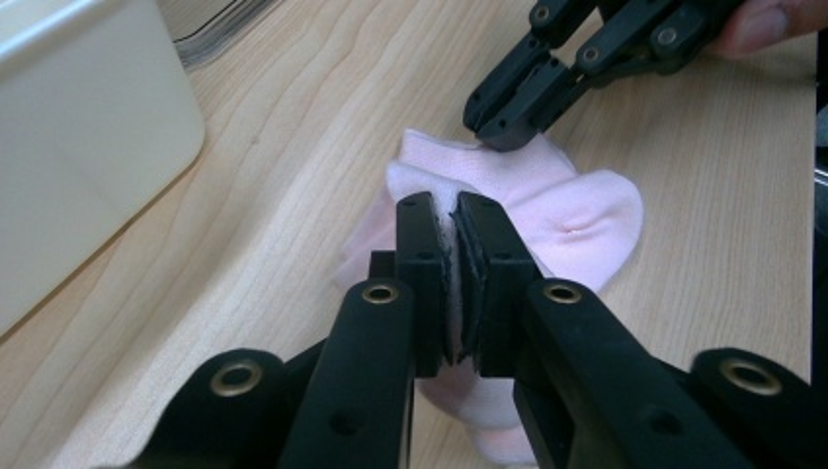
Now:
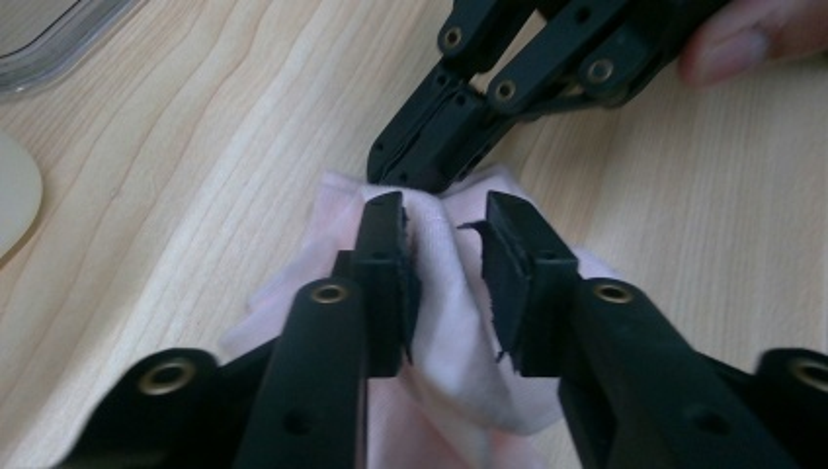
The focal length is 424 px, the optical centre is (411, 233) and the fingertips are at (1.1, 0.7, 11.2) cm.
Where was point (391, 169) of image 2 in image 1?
[491, 117]
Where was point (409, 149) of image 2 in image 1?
[509, 99]
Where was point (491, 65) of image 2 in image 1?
[562, 42]
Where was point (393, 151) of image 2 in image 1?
[490, 101]
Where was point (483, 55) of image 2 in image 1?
[560, 32]
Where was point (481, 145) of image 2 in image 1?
[565, 101]
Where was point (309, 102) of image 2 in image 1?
[401, 85]
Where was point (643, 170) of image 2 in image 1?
[661, 152]
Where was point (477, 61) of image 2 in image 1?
[554, 36]
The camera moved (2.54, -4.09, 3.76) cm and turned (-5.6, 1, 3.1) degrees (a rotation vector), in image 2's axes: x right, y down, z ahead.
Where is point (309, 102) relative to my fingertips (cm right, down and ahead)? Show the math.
Match in image 1: (401, 85)
Lens distortion: small
Without the rotation = (401, 85) rotated by (5.6, -1, -3.1) degrees = (384, 38)
Shift in x = 384 - 309 = 75 px
Pixels from centre = 384 - 411 = -27 px
Depth = (focal length × move right - pixels from centre × move ahead) / shift = (424 × 2.54 - (-27) × 3.76) / 75 = (1076.96 - (-101.52)) / 75 = 1178.48 / 75 = 15.7 cm
Right of the camera = (x - centre x) × depth / focal length = (309 - 411) × 15.7 / 424 = -3.8 cm
Down from the camera = (y - centre y) × depth / focal length = (102 - 233) × 15.7 / 424 = -4.9 cm
From the fingertips = (right, down, depth) - fingertips = (-3.8, -4.9, 15.7) - (1.1, 0.7, 11.2) = (-4.9, -5.6, 4.5) cm
Would the fingertips close on that exact spot? no
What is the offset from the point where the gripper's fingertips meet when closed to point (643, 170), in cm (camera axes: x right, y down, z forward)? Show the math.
Match in image 1: (661, 152)
Lens distortion: small
Without the rotation = (661, 152) rotated by (5.6, -1, -3.1) degrees = (651, 96)
Shift in y = 96 - 170 = -74 px
Pixels from centre = 96 - 233 = -137 px
Depth = (focal length × move down - pixels from centre × move ahead) / shift = (424 × (-4.09) - (-137) × 3.76) / (-74) = (-1734.16 - (-515.12)) / (-74) = -1219.04 / (-74) = 16.5 cm
Right of the camera = (x - centre x) × depth / focal length = (643 - 411) × 16.5 / 424 = 9.0 cm
Down from the camera = (y - centre y) × depth / focal length = (170 - 233) × 16.5 / 424 = -2.5 cm
From the fingertips = (right, down, depth) - fingertips = (9.0, -2.5, 16.5) - (1.1, 0.7, 11.2) = (7.9, -3.2, 5.3) cm
Would the fingertips close on that exact spot? no
